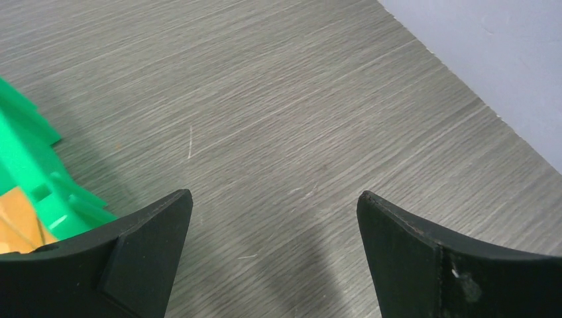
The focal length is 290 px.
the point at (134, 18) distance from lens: 10.5 inches
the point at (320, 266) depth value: 7.3 inches
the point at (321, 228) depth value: 7.7 inches
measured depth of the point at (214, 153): 8.4 inches
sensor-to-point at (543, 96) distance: 8.9 inches
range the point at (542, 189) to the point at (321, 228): 7.0 inches
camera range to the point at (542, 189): 8.6 inches
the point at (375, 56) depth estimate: 10.4 inches
